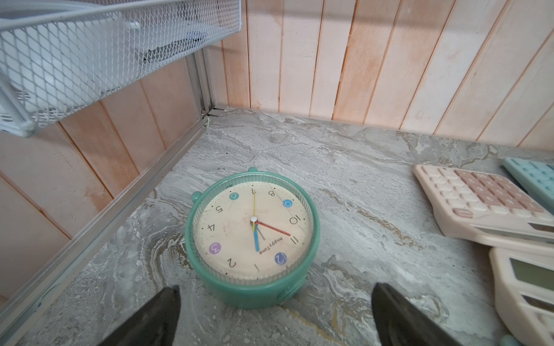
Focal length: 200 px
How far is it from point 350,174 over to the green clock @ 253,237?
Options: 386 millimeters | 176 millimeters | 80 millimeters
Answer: 176 millimeters
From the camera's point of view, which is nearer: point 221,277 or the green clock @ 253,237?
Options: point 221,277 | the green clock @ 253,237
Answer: point 221,277
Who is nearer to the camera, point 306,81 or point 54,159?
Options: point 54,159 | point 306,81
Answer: point 54,159
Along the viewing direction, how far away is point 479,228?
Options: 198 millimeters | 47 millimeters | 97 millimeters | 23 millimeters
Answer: 198 millimeters
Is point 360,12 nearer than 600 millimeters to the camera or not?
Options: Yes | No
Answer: Yes
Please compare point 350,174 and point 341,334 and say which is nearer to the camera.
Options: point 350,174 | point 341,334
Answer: point 341,334
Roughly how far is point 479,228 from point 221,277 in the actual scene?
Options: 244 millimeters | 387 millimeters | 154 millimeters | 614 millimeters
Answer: 244 millimeters
